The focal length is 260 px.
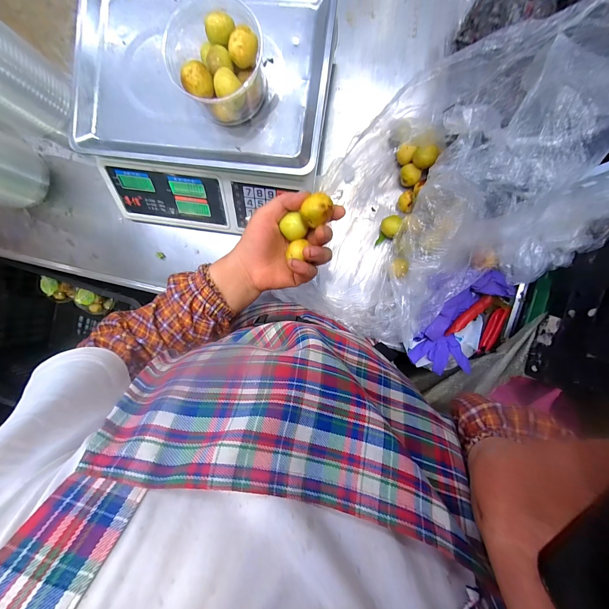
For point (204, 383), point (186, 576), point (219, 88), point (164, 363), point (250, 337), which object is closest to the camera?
point (186, 576)

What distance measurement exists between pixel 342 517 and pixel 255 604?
0.055 metres

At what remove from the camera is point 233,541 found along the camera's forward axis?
0.419ft

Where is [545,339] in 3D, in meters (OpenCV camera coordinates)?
(0.329, 0.049, 0.360)

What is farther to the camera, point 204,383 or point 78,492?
point 204,383

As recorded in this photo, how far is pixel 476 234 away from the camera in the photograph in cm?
38.5

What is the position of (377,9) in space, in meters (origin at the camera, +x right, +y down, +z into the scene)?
(0.117, -0.472, 0.422)

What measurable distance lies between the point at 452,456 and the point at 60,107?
2.215ft

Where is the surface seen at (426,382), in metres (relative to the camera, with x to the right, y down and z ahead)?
(0.221, 0.141, 0.478)

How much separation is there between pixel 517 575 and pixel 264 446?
0.122 m

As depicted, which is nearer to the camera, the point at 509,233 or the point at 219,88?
the point at 219,88

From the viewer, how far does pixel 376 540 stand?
14.0 cm

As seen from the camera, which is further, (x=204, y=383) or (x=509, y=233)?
(x=509, y=233)

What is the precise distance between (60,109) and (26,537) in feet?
1.867

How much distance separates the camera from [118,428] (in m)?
0.151

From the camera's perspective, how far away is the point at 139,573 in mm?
111

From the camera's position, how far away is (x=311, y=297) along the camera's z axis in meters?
0.412

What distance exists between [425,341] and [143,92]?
0.544m

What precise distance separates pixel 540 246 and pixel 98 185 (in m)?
0.706

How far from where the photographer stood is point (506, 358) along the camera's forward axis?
38.7 centimetres

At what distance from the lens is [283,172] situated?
34.7cm

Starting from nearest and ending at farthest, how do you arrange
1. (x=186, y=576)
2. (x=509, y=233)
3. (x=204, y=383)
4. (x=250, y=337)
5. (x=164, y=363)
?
(x=186, y=576) → (x=204, y=383) → (x=164, y=363) → (x=250, y=337) → (x=509, y=233)

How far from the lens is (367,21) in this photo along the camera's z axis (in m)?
0.426
